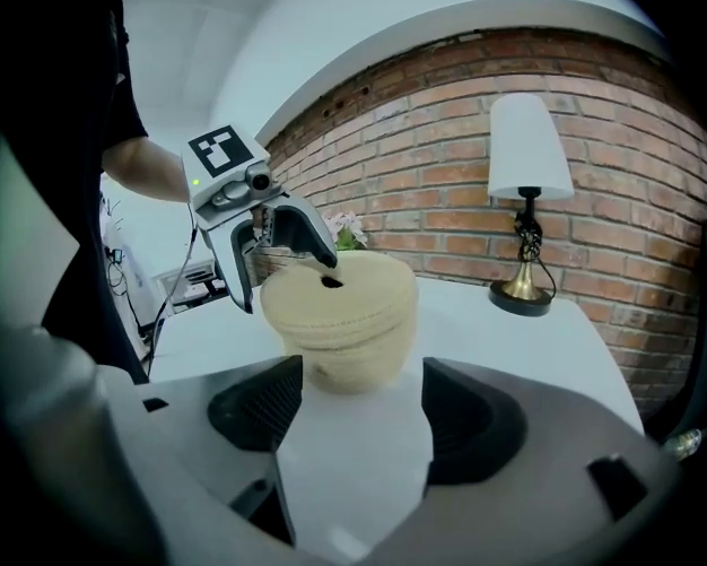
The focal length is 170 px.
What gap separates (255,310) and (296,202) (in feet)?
0.962

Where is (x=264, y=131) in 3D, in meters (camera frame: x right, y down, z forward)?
(-0.446, -0.753, 0.620)

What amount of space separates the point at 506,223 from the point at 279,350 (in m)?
0.526

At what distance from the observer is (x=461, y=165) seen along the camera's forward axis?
0.322 meters

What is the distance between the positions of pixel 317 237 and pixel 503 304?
1.122 ft

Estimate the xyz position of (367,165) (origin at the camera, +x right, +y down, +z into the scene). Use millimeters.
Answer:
(46, -383, 487)

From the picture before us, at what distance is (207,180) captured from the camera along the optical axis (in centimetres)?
11.5

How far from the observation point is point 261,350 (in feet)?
0.781

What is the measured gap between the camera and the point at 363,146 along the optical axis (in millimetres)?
471

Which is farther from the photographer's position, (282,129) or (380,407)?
(282,129)

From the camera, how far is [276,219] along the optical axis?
191mm

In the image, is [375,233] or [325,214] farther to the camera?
[325,214]

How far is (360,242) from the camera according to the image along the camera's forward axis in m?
0.530

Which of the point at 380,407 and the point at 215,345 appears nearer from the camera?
the point at 380,407

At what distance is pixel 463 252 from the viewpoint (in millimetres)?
390

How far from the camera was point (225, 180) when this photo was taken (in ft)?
0.420

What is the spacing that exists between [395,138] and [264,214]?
46.4 centimetres
